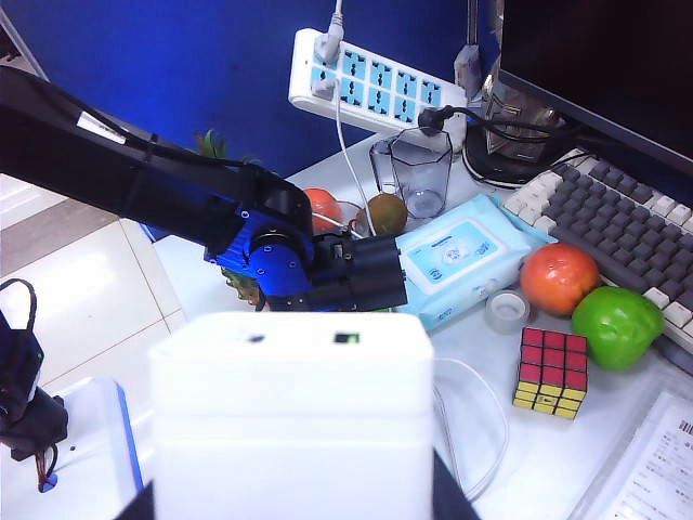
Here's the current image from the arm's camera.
Question: which one is more distant the pale blue tissue pack seen at (454, 260) or the spot at pixel (523, 394)
Answer: The pale blue tissue pack seen at (454, 260), it's more distant.

Question: Judging by depth only, is the spot at pixel (485, 418) nearer to the viewer than the spot at pixel (574, 144)? (Y/N)
Answer: Y.

Question: Of the spot at pixel (560, 283) and the spot at pixel (478, 179), which lies nearer to the camera?
Answer: The spot at pixel (560, 283) is the nearer one.

Question: What's the camera depth reading for the spot at pixel (613, 288)?
Answer: Roughly 47.3cm from the viewpoint.

Question: how far away is the spot at pixel (609, 241) from the camera in this shot
Answer: Close to 54.2cm.

